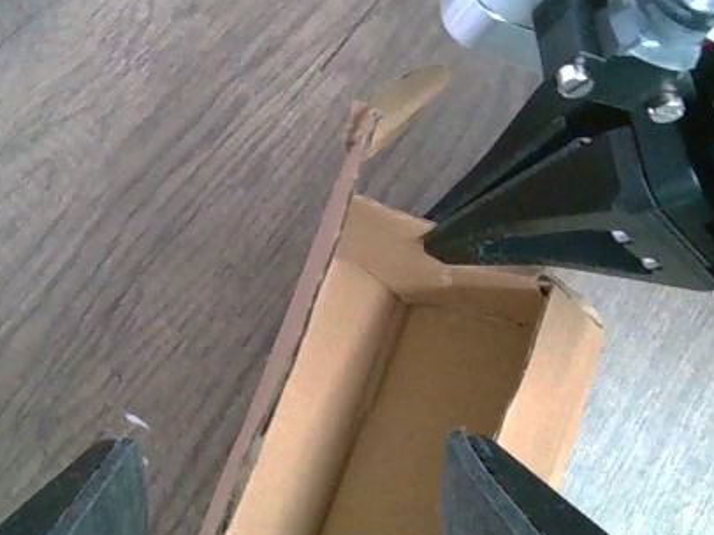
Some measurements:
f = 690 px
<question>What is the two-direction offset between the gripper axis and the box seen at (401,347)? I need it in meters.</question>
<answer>Aligning the claw with the box seen at (401,347) in the end effector's frame takes 0.047 meters right and 0.099 meters down.</answer>
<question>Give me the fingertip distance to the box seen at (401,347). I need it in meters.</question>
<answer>The fingertips are 0.204 meters from the box seen at (401,347).</answer>
